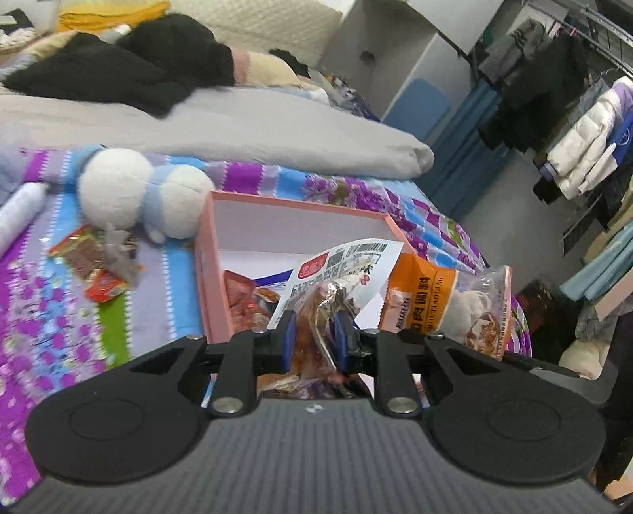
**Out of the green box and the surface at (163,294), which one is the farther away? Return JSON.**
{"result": null}

**Give the pixel coordinates of the orange-edged snack bag. Return JSON.**
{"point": [419, 300]}

**How far away does the surface at (67,254) sit from the point where this was shot? Answer in centimetres. Roughly is fine. Return JSON.**
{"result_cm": 32}

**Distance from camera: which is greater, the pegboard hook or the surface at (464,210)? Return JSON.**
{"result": null}

**Is the pink box located at (206,253) at a shallower depth than the surface at (349,164)? Return JSON.**
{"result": true}

